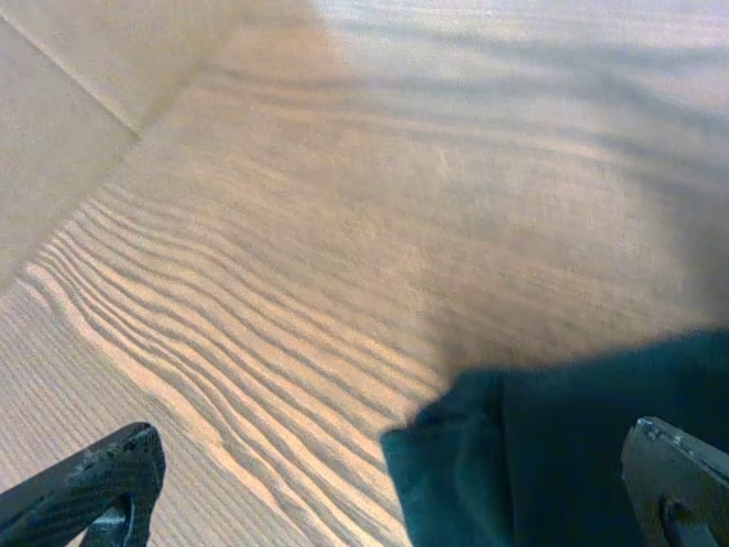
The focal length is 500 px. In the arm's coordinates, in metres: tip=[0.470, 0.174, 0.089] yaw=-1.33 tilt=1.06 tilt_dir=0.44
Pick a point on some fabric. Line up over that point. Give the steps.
Fabric: at (504, 456)
Spot straight below the gripper: (481, 512)
Gap right in the picture ≈ 0.011 m
Gap up in the picture ≈ 0.018 m
Picture right, in the arm's axes = (cos(yaw), sin(yaw)) = (cos(-1.33), sin(-1.33)) = (0.238, -0.971)
Picture up, in the arm's axes = (-sin(yaw), cos(yaw)) = (0.971, 0.238)
Move = gap right × picture right + gap up × picture up = 0.011 × (0.238, -0.971) + 0.018 × (0.971, 0.238) = (0.020, -0.006) m
Target = tip + move = (0.470, 0.174) + (0.020, -0.006) = (0.490, 0.168) m
Distance to move = √(0.020² + (-0.006)²) = 0.021 m
Lined up already (within 0.02 m)? 0.021 ≥ 0.02, so no
